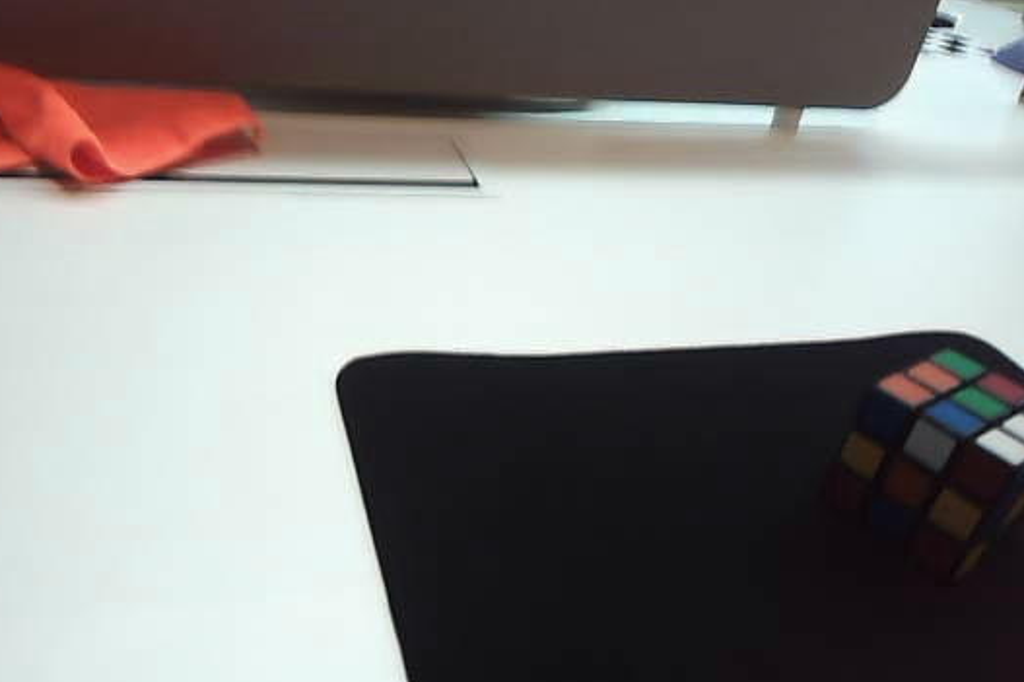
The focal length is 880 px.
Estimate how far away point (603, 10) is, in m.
0.667
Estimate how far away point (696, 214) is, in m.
0.598
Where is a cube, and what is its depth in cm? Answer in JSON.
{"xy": [949, 451], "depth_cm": 31.1}
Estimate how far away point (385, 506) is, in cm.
33.0
